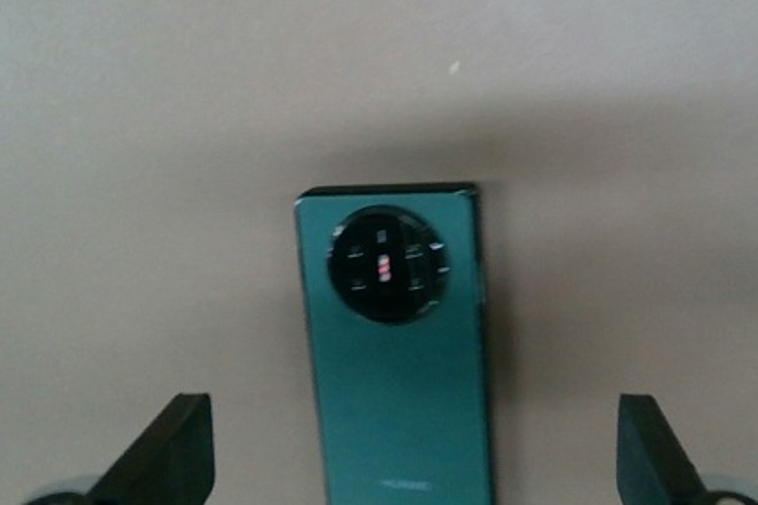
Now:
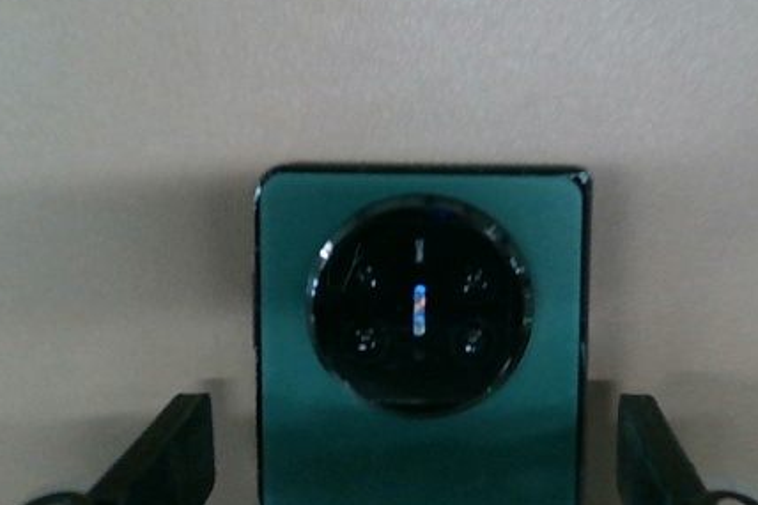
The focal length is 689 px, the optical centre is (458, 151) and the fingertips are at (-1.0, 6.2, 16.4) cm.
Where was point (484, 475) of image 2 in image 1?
[425, 363]
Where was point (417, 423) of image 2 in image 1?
[388, 328]
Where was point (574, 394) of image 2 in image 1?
[473, 318]
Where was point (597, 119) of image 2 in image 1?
[484, 155]
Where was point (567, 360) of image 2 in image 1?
[466, 298]
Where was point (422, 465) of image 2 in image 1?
[394, 351]
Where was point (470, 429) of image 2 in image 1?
[417, 333]
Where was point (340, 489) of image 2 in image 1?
[352, 363]
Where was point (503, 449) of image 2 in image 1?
[437, 344]
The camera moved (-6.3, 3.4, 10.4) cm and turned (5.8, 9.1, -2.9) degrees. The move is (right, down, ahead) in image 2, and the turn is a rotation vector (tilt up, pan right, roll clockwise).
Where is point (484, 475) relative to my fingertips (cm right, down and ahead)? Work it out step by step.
Match in image 1: (425, 363)
Lens distortion: small
With the camera's turn undone = (425, 363) rotated by (-5.8, -9.1, 2.9) degrees = (297, 443)
Parallax in x = 297 - 484 = -187 px
Pixels from centre = 297 - 458 = -161 px
Depth = (focal length * move right - pixels from centre * move ahead) / parallax = (689 * (-6.3) - (-161) * 10.4) / (-187) = (-4340.7 - (-1674.4)) / (-187) = -2666.3 / (-187) = 14.3 cm
Right of the camera = (x - centre x) * depth / focal length = (484 - 458) * 14.3 / 689 = 0.5 cm
Down from the camera = (y - centre y) * depth / focal length = (475 - 151) * 14.3 / 689 = 6.7 cm
From the fingertips = (right, down, depth) - fingertips = (0.5, 6.7, 14.3) - (-1.0, 6.2, 16.4) = (1.5, 0.5, -2.1) cm
Is that point where the fingertips would close? yes
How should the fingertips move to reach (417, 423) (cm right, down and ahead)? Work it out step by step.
Match in image 1: (388, 328)
Lens distortion: small
With the camera's turn undone = (388, 328) rotated by (-5.8, -9.1, 2.9) degrees = (259, 405)
Parallax in x = 259 - 417 = -158 px
Pixels from centre = 259 - 458 = -199 px
Depth = (focal length * move right - pixels from centre * move ahead) / parallax = (689 * (-6.3) - (-199) * 10.4) / (-158) = (-4340.7 - (-2069.6)) / (-158) = -2271.1 / (-158) = 14.4 cm
Right of the camera = (x - centre x) * depth / focal length = (417 - 458) * 14.4 / 689 = -0.9 cm
Down from the camera = (y - centre y) * depth / focal length = (423 - 151) * 14.4 / 689 = 5.7 cm
From the fingertips = (right, down, depth) - fingertips = (-0.9, 5.7, 14.4) - (-1.0, 6.2, 16.4) = (0.1, -0.5, -2.0) cm
Is that point where the fingertips would close? yes
